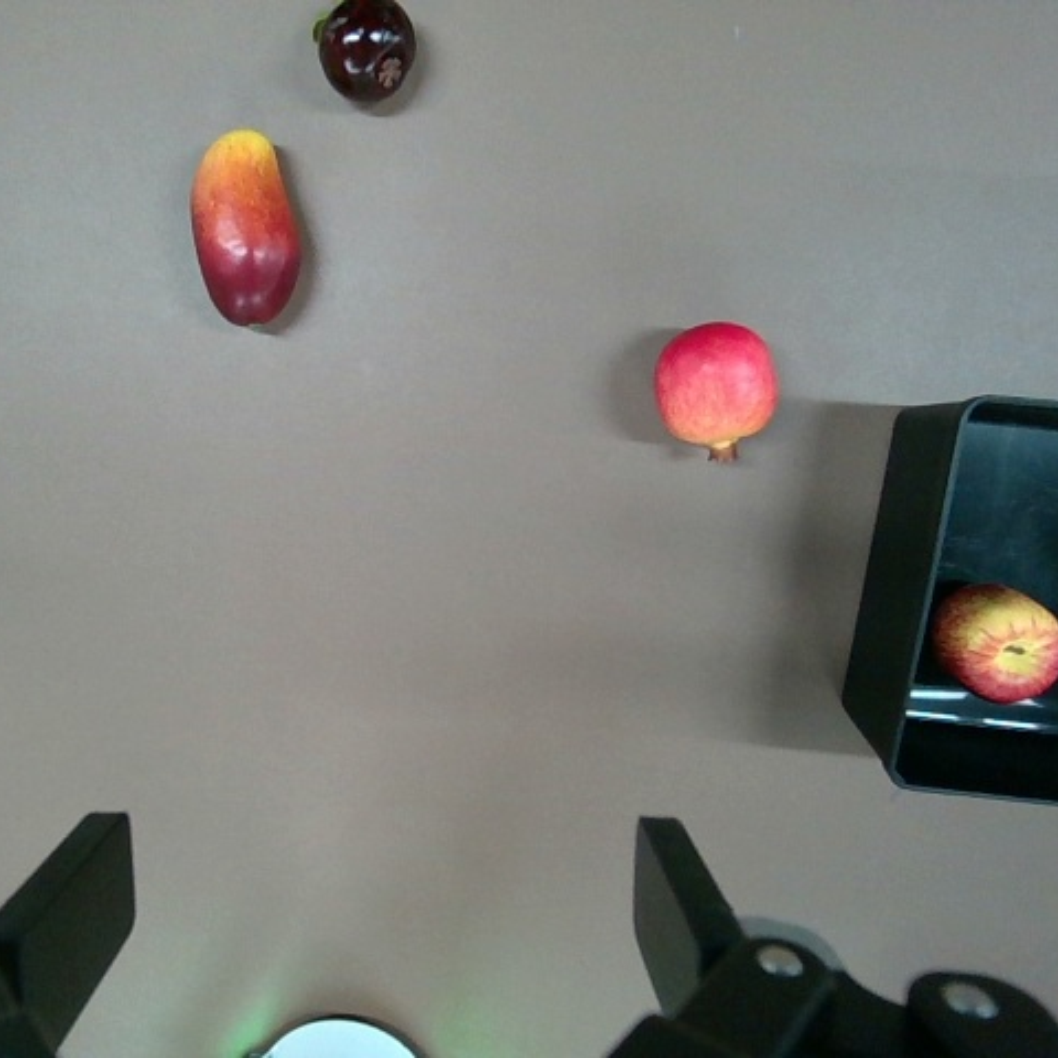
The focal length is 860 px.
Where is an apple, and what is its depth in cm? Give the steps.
Location: (1001, 640)
Endpoints: (965, 687), (1031, 598)
Size in the image = sqrt((1031 - 965)^2 + (687 - 598)^2) = 111 px
Real size ≈ 6.9 cm
Depth = focal length * real size / size in the image = 860 * 6.9 / 111 = 53.5 cm
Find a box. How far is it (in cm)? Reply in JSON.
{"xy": [893, 598], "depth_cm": 55.1}
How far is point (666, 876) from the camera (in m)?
0.129
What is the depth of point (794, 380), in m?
0.581
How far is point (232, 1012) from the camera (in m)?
0.702
